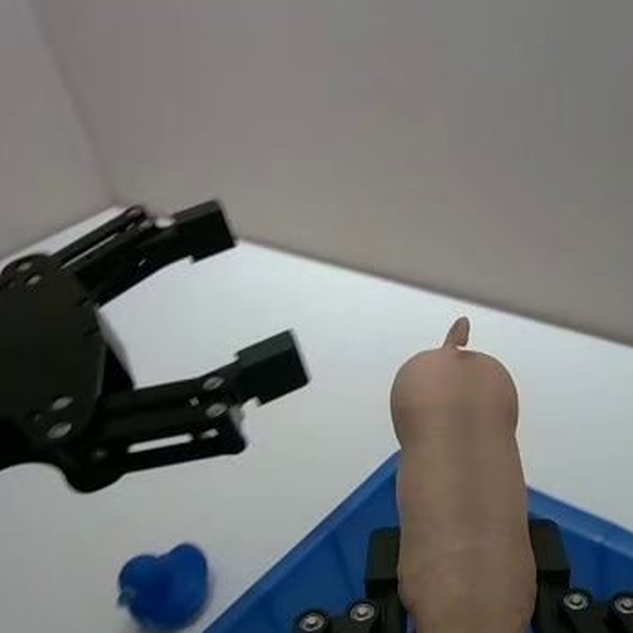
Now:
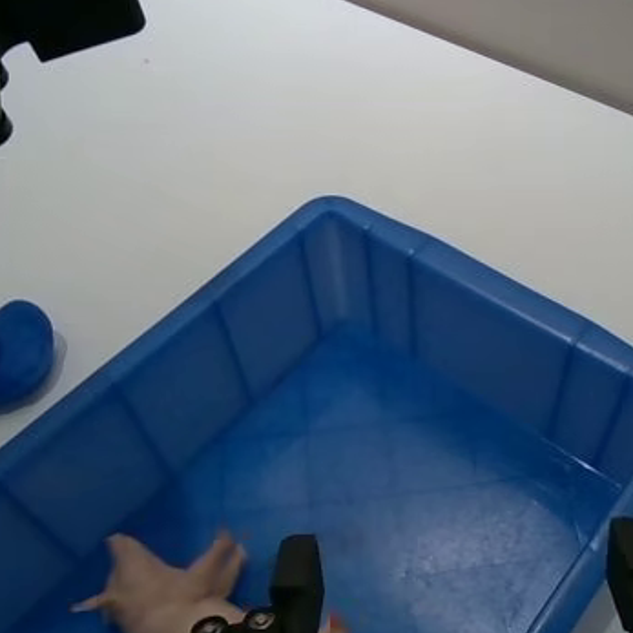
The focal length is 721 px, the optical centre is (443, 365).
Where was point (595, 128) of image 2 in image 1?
[622, 367]
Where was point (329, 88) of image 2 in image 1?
[408, 358]
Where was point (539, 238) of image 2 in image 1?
[583, 461]
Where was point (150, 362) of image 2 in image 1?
[287, 580]
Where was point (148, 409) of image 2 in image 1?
[285, 618]
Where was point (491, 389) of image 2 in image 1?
hidden
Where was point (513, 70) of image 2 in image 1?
[552, 328]
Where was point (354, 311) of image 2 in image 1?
hidden
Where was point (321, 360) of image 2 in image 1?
hidden
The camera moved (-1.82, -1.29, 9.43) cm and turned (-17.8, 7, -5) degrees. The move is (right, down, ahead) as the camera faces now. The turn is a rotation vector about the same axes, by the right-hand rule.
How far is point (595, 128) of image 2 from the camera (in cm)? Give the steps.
In image 1: (622, 367)
Lens distortion: small
With the camera's turn undone = (622, 367) rotated by (17.8, -7, 5) degrees = (545, 151)
Shift in x = 545 - 595 = -50 px
Pixels from centre = 545 - 443 = 102 px
Depth = (focal length * move right - pixels from centre * move ahead) / shift = (721 * (-1.82) - 102 * 9.43) / (-50) = (-1312.22 - 961.86) / (-50) = -2274.08 / (-50) = 45.5 cm
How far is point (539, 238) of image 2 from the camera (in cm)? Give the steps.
In image 1: (583, 461)
Lens distortion: small
With the camera's turn undone = (583, 461) rotated by (17.8, -7, 5) degrees = (494, 243)
Shift in x = 494 - 539 = -45 px
Pixels from centre = 494 - 443 = 51 px
Depth = (focal length * move right - pixels from centre * move ahead) / shift = (721 * (-1.82) - 51 * 9.43) / (-45) = (-1312.22 - 480.93) / (-45) = -1793.15 / (-45) = 39.8 cm
